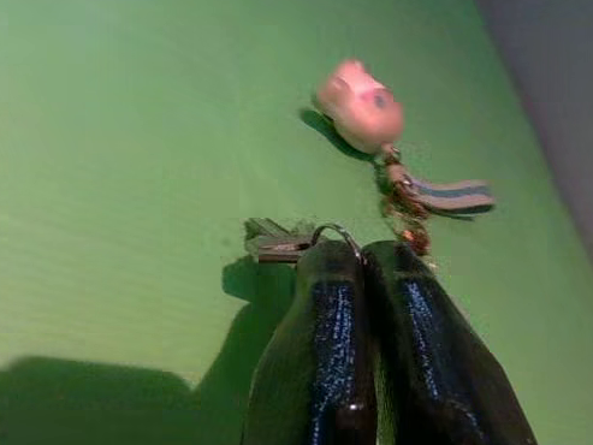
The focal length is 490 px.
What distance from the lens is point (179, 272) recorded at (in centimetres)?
11.5

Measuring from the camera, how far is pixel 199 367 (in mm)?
107

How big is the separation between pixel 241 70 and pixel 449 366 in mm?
129

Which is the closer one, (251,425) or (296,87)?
(251,425)

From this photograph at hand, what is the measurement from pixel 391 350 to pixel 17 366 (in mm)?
67

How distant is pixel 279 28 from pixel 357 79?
41mm

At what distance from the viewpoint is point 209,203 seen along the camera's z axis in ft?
0.424

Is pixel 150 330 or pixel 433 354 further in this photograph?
pixel 150 330

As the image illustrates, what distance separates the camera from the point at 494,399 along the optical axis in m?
0.061

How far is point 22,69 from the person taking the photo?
114 millimetres

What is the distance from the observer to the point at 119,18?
0.140 m

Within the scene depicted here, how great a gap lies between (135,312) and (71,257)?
0.017 m

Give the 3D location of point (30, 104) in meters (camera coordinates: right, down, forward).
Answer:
(-0.059, -0.027, 0.112)

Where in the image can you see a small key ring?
(280, 241)

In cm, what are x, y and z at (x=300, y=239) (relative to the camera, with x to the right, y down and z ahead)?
(0.1, 0.5, 12.8)

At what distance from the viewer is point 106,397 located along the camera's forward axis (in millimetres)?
94

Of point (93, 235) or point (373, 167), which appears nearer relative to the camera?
point (93, 235)

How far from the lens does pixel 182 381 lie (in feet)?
0.339
